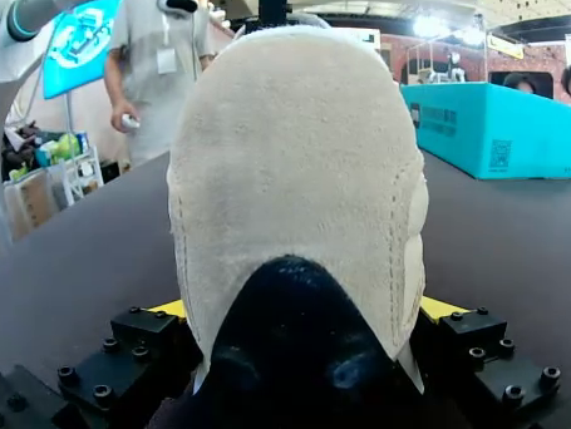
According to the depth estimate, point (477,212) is 218 millimeters from the camera.
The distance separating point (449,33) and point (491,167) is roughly 6309 millimeters.
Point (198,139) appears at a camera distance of 56 millimeters.
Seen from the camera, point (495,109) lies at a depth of 253 millimeters.
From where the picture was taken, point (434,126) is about 417 millimeters away.
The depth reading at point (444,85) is 353 millimeters.
